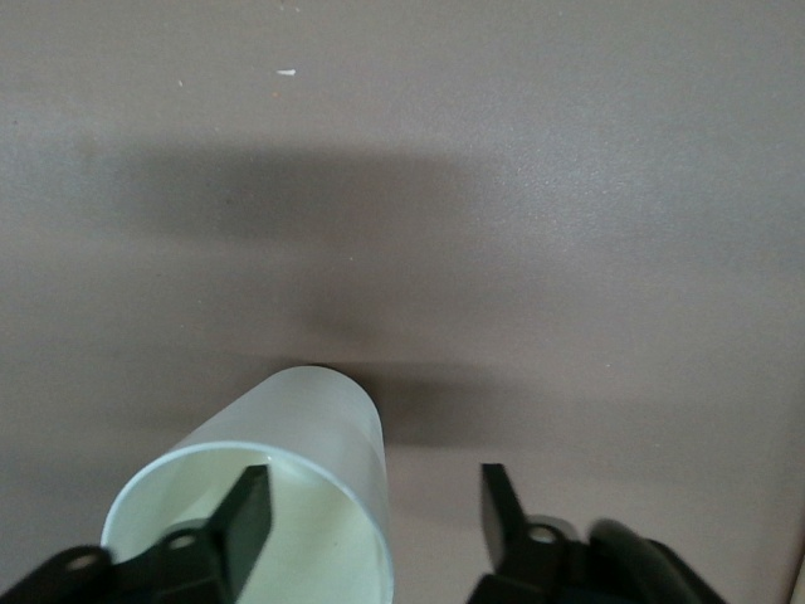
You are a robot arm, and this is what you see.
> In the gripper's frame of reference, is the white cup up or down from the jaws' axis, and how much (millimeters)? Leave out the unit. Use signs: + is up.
30
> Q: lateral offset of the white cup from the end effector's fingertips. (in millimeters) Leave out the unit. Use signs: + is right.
-16
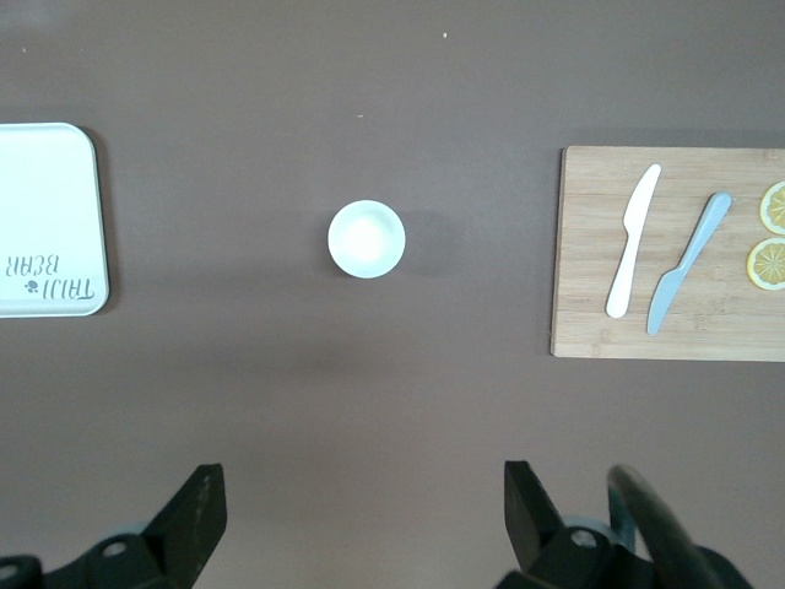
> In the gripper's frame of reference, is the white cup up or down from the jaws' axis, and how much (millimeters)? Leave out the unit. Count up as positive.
83
